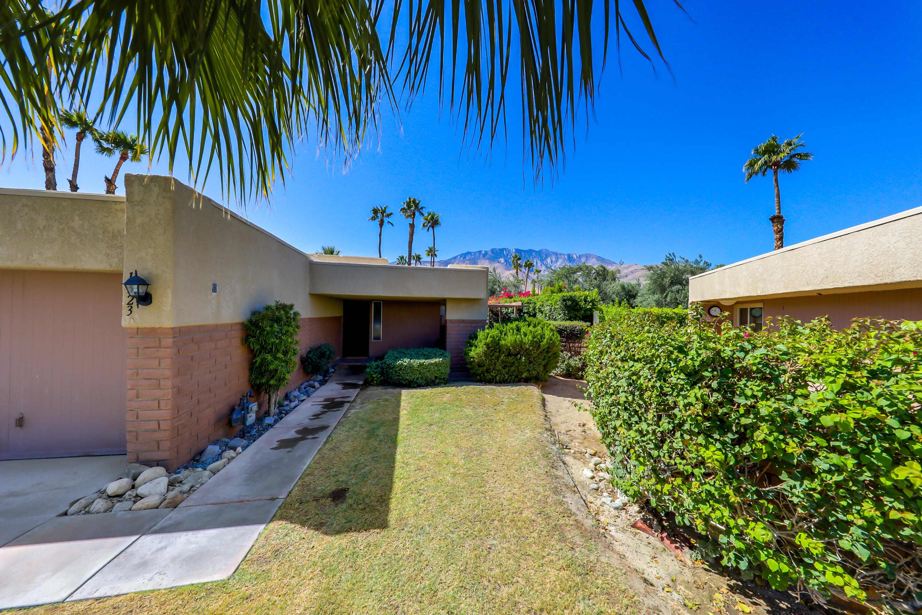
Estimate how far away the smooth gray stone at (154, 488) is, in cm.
355.1
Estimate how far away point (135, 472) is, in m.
3.783
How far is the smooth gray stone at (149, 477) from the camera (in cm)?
371.7
